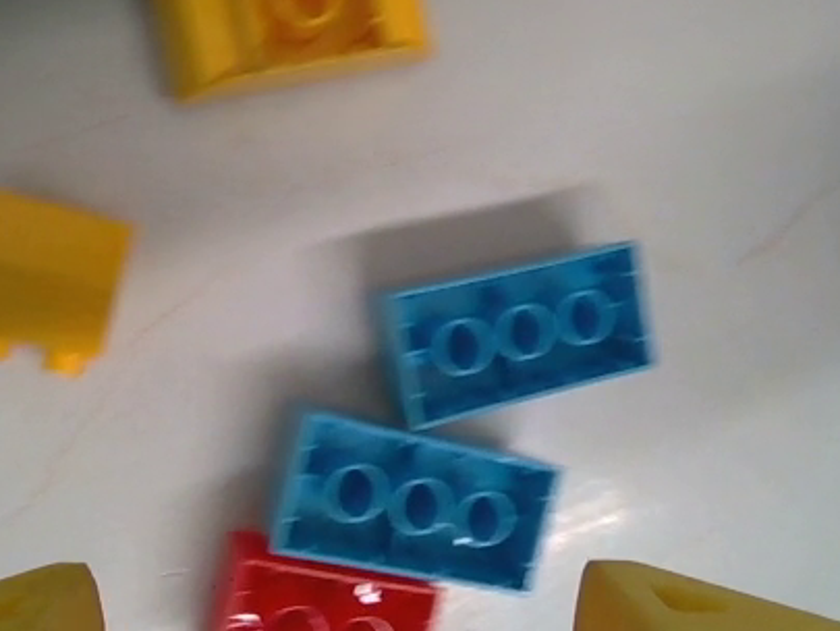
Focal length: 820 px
Horizontal centring requires the yellow lego @ (293, 1) to move toward the right.
The vertical direction in the image that takes the gripper toward the yellow lego @ (293, 1) is up.
